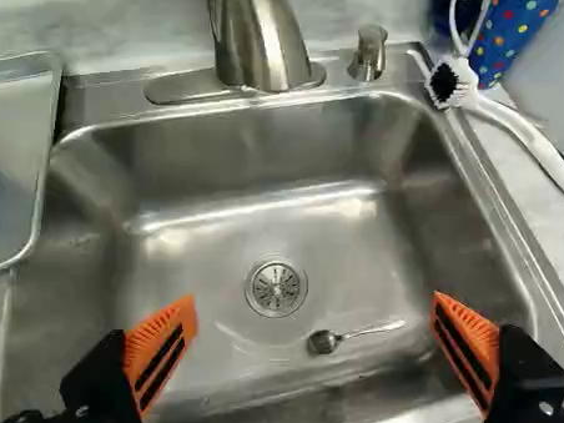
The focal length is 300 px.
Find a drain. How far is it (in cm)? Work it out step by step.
Position in the image: (276, 288)
Endpoints: (245, 289), (306, 289)
Span in the image = 306 − 245 = 61 px
Physical span ≈ 10.8 cm
Depth = focal length × physical span ÷ span in the image = 300 × 10.8 ÷ 61 = 53.1 cm
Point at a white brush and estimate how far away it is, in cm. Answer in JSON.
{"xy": [537, 150], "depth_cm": 39.7}
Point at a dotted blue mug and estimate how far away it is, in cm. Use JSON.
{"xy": [510, 28], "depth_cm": 36.9}
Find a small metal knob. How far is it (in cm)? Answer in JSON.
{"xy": [369, 51], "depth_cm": 41.7}
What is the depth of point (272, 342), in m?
0.491
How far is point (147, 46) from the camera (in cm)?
43.2
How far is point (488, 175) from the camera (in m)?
0.391
